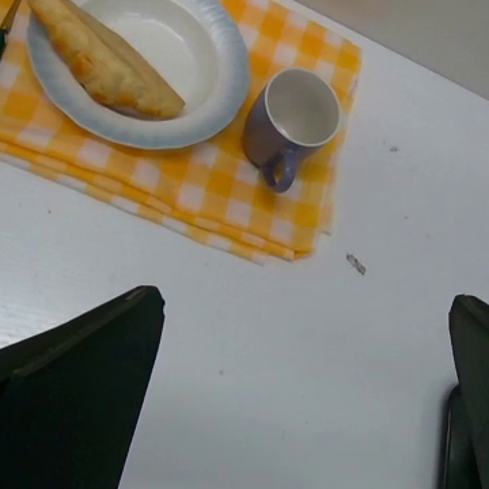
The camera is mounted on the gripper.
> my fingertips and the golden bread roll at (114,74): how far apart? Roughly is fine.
It's 40 centimeters.
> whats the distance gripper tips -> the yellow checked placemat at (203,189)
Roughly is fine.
About 42 centimeters from the yellow checked placemat at (203,189).
